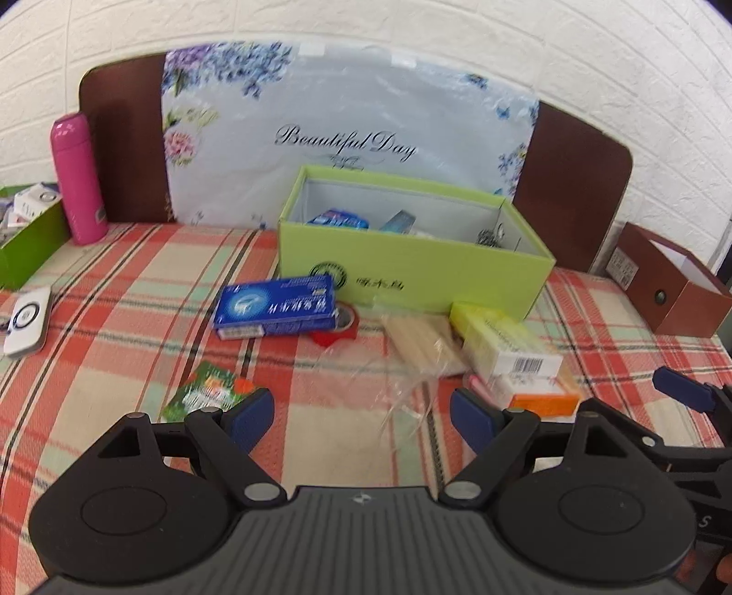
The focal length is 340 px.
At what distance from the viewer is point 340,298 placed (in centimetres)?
34.3

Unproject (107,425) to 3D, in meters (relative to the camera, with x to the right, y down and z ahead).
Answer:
(-0.201, 0.092, 0.204)

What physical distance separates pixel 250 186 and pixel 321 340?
0.817 ft

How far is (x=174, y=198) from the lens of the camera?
41.6 cm

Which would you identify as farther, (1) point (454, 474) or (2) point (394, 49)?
(2) point (394, 49)

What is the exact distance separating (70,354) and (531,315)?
51.6 centimetres

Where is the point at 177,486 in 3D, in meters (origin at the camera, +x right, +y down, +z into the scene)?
(-0.039, 0.037, 0.057)

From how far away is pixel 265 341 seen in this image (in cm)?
29.9

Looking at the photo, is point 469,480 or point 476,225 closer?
point 469,480

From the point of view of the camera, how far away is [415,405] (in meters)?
0.272

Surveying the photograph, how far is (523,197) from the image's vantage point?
1.422ft

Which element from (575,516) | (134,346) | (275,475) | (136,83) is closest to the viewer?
(575,516)

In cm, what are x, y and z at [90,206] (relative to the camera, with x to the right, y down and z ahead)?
(-38.8, -14.9, 35.6)

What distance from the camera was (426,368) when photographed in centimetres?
29.3

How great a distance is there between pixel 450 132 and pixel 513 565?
436 millimetres

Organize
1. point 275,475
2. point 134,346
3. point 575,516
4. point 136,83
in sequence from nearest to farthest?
point 575,516 < point 275,475 < point 134,346 < point 136,83

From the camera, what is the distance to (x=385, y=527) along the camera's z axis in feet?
0.169

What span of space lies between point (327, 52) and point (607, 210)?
483 millimetres

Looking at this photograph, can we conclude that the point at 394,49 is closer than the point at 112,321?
No

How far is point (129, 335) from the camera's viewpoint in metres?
0.273

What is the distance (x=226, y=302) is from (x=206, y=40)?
34.1cm

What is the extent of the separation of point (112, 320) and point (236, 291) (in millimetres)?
141

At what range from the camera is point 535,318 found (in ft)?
1.257
